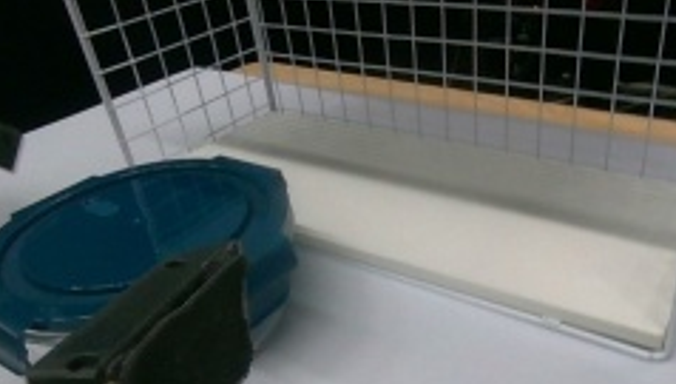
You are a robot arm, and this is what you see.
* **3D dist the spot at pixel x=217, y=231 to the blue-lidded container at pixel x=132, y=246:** 0.044 metres
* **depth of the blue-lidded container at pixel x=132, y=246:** 0.316 metres
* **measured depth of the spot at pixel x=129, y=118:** 0.672 metres
